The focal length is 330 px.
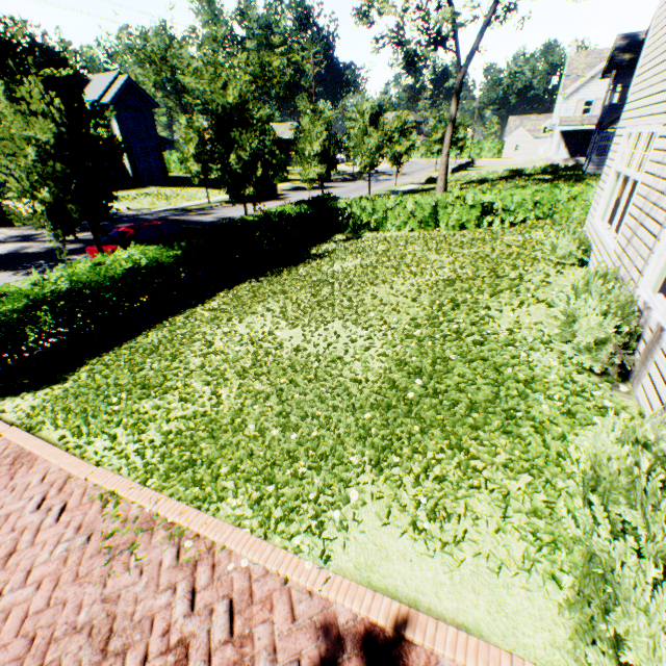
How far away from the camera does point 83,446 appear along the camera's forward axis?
16.3ft

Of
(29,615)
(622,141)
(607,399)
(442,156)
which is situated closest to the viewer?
(29,615)

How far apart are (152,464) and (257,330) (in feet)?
12.0

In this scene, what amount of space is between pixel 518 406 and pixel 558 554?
4.49 feet

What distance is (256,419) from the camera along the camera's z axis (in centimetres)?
487

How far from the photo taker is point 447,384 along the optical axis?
4348 mm

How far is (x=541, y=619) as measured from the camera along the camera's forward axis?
2479mm

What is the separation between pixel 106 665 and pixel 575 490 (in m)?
4.11

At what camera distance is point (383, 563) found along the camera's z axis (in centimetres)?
301

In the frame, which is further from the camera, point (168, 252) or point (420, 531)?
point (168, 252)

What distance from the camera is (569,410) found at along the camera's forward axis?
3623 millimetres

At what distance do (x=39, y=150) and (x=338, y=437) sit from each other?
451 inches

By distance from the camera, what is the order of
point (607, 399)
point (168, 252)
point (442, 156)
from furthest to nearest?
point (442, 156) → point (168, 252) → point (607, 399)

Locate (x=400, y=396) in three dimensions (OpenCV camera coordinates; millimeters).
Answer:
(858, 818, 4258)

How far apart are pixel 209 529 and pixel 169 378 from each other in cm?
360

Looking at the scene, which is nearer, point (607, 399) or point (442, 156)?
point (607, 399)

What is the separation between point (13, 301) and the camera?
6730mm

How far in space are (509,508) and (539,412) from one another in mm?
1220

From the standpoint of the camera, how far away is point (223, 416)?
5039mm

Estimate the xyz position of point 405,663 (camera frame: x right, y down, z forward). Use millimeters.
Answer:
(521, 2382, 2400)

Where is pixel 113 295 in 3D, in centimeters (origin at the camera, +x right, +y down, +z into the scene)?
(-558, -97, 848)

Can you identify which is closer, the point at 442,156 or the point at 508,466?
the point at 508,466

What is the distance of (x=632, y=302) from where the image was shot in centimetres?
466
